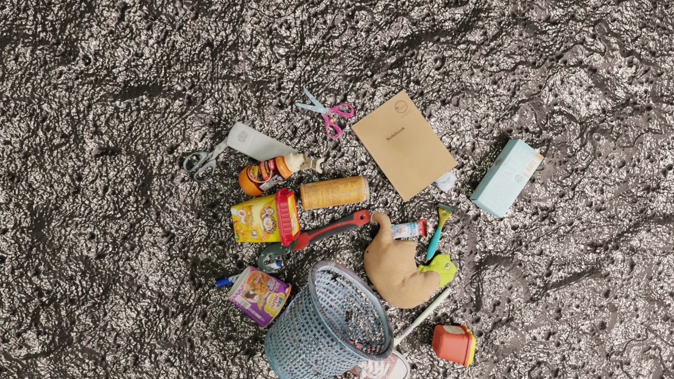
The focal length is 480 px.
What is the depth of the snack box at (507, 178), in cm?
110.5
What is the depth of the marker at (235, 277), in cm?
107.1
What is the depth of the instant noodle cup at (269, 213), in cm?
102.4
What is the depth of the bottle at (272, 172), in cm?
101.7
